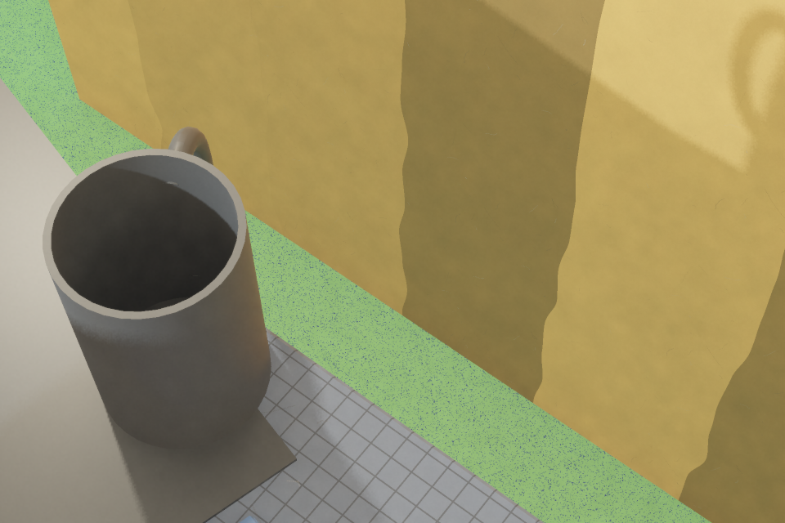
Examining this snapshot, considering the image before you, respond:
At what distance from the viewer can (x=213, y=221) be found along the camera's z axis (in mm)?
559

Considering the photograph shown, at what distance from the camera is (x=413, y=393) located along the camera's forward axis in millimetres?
1360

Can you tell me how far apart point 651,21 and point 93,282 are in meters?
0.430

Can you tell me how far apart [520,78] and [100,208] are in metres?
0.499

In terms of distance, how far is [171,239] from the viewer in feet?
1.904

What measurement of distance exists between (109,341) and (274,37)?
697 millimetres

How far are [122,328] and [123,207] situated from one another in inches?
2.77

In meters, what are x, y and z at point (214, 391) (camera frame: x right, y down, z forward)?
(-0.070, 0.051, 0.554)

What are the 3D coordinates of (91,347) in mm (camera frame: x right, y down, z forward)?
(-113, 32, 528)

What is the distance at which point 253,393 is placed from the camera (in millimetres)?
584

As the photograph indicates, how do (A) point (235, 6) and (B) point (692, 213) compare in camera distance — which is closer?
(B) point (692, 213)

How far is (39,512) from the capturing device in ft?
1.878

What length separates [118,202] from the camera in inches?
21.62

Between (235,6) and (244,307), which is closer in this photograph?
(244,307)

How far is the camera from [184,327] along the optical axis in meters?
0.505

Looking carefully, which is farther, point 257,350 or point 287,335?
point 287,335

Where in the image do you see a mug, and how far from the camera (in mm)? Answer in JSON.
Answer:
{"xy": [157, 260], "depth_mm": 592}

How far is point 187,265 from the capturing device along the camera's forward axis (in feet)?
1.960
